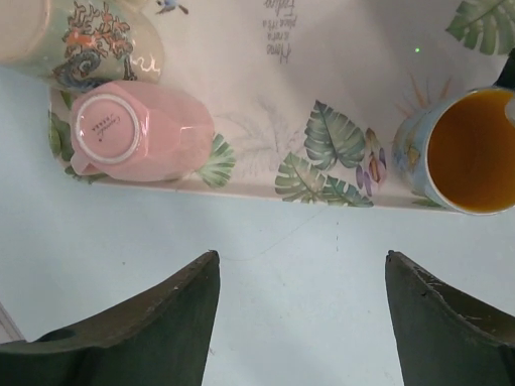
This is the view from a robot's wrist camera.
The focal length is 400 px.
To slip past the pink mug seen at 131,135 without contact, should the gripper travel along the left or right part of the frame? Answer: right
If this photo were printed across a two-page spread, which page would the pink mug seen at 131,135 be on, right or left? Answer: left
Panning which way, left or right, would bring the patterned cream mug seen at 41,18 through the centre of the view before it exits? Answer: left
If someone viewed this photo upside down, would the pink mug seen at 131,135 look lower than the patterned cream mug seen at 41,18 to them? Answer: no
